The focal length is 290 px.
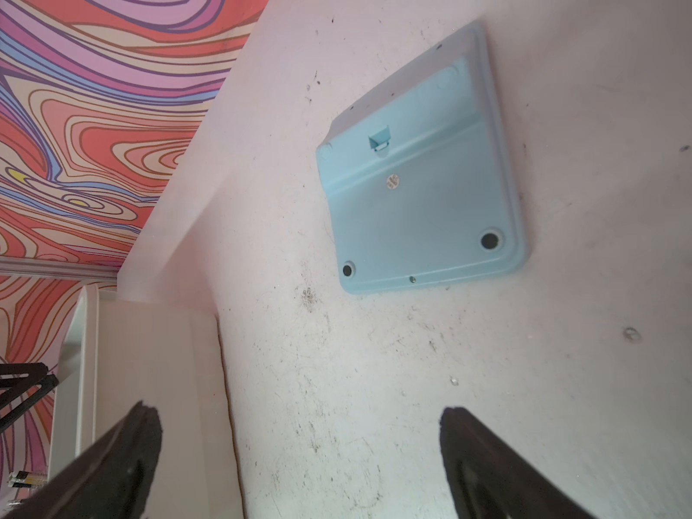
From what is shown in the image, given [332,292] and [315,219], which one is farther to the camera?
[315,219]

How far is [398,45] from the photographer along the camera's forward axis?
0.770 ft

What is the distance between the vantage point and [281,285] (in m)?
0.292

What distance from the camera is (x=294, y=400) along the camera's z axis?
0.858 feet

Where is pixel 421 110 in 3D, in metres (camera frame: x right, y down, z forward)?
(0.043, -0.081, 0.179)

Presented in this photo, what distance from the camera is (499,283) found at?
0.175 metres

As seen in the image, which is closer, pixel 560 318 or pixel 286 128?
pixel 560 318

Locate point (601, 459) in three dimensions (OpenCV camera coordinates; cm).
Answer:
(10.9, 8.1, 14.4)

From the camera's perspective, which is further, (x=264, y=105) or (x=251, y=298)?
(x=264, y=105)

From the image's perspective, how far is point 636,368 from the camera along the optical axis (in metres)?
0.142

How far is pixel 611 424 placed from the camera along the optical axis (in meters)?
0.144

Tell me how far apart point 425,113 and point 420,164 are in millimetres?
27

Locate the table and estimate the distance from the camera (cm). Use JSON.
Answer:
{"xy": [577, 315], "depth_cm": 15.4}

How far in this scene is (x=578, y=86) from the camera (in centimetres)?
16.5

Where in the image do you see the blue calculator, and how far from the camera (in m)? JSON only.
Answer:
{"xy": [424, 202], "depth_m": 0.186}

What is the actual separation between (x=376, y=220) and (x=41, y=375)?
16.37 inches

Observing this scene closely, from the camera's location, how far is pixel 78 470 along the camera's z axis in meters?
0.060

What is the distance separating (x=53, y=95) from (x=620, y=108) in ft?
2.158

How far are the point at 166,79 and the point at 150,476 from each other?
54.2 centimetres
